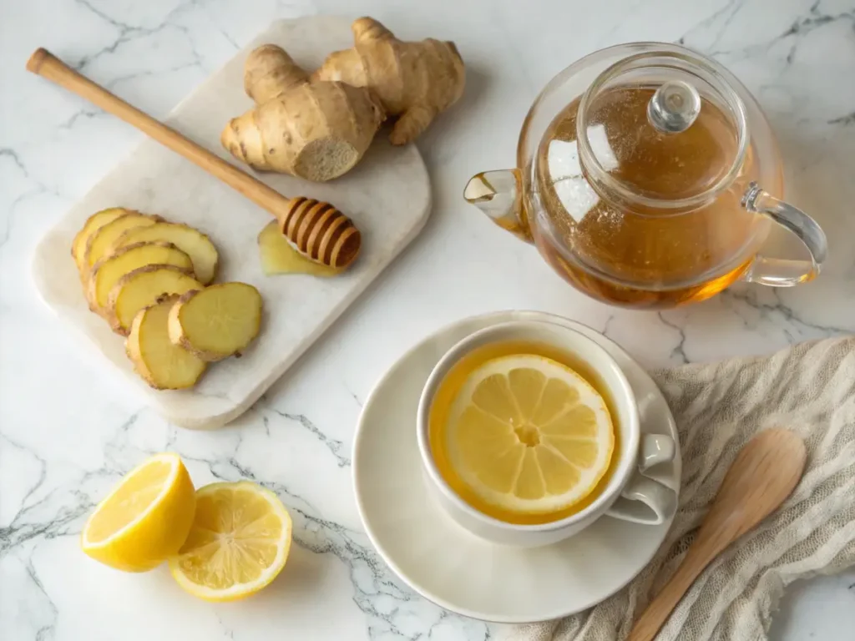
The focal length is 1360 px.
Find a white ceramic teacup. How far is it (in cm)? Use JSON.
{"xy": [629, 446], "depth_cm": 59.5}
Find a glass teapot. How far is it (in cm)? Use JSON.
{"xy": [648, 181], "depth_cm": 61.7}
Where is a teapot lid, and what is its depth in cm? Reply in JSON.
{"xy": [663, 129], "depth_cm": 61.0}
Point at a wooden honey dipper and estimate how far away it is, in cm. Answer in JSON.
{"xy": [290, 213], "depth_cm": 71.0}
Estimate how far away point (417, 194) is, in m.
0.733
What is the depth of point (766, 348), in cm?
70.3
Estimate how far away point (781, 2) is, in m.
0.765
